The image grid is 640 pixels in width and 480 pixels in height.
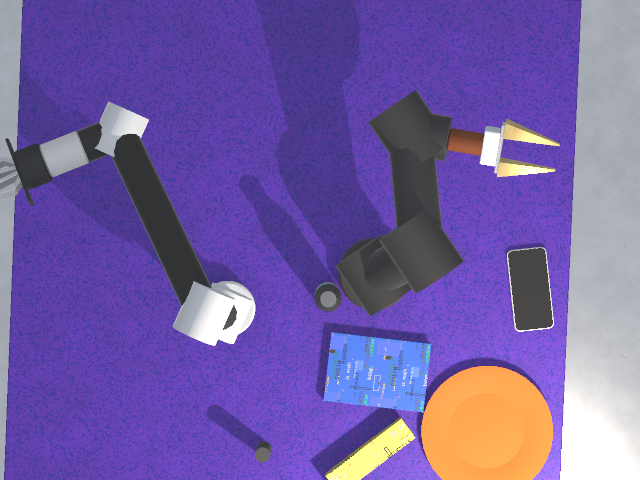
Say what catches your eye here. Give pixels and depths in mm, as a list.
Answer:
- book (377, 372): 3415 mm
- plate (487, 426): 3432 mm

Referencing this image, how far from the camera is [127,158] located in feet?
10.436

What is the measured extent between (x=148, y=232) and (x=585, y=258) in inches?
52.27

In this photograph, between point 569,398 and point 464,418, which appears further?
point 569,398

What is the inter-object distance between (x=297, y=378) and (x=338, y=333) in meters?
0.121

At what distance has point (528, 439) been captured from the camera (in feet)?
11.252

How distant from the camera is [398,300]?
340.0 centimetres

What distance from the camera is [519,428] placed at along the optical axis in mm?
3432

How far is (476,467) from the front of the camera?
3.433 meters

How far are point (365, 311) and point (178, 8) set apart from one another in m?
0.690

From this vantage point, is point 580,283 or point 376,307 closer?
point 376,307

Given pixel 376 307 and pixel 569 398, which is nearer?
pixel 376 307

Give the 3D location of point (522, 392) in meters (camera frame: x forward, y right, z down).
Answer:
(3.423, 0.392, 0.296)

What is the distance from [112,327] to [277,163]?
0.452 metres

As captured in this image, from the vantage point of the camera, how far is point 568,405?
13.453ft

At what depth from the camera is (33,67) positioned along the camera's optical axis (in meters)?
3.424

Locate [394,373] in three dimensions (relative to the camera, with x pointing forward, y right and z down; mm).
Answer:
(3416, 144, 258)

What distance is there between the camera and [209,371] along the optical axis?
11.266 ft
